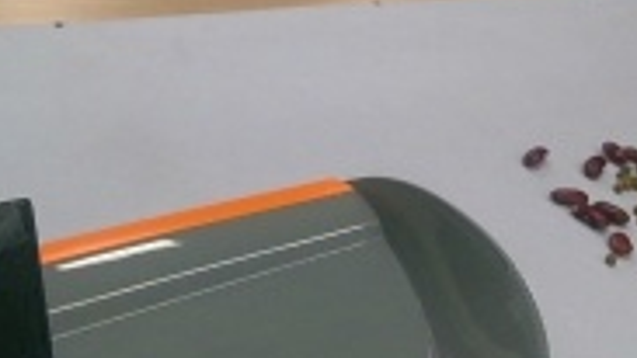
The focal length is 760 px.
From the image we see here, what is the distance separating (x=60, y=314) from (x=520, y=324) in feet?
0.420

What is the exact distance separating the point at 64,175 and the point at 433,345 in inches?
5.88

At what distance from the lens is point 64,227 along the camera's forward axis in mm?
257

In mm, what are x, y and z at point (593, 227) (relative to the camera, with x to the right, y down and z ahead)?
(113, 20, 306)

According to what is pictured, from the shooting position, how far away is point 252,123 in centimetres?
33.6

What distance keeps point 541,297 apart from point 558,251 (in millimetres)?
32

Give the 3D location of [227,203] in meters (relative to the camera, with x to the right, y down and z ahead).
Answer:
(-0.032, 0.009, 0.273)

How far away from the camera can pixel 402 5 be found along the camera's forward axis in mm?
497

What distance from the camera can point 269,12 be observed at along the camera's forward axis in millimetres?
454

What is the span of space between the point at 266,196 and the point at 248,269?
43 mm

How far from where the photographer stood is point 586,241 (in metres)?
0.295

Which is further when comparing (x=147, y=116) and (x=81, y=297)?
(x=147, y=116)

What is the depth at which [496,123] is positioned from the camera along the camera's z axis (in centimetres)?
37.3

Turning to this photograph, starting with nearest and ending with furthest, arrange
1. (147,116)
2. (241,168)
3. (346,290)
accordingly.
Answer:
(346,290)
(241,168)
(147,116)

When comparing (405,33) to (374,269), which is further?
(405,33)

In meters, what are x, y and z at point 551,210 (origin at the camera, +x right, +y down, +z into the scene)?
(0.097, 0.013, 0.312)

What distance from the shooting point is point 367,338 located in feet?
0.748

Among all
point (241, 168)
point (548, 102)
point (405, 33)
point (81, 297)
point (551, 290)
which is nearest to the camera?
point (81, 297)

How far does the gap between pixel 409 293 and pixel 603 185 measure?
137 millimetres

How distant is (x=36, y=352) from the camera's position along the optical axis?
0.269 ft

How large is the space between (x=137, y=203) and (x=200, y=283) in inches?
2.15

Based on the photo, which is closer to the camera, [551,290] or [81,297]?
[81,297]

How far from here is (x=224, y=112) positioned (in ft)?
1.117
